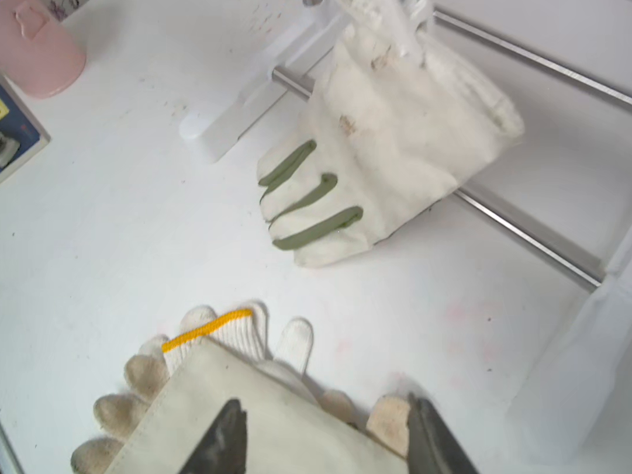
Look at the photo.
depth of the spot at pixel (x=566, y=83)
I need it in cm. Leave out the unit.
38
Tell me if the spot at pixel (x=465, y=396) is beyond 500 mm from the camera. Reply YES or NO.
NO
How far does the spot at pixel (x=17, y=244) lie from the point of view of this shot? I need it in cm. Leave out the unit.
42
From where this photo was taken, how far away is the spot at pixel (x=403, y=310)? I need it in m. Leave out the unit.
0.33
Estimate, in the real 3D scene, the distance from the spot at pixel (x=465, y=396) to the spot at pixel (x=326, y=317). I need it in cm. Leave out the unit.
12
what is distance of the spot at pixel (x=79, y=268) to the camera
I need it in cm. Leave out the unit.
39
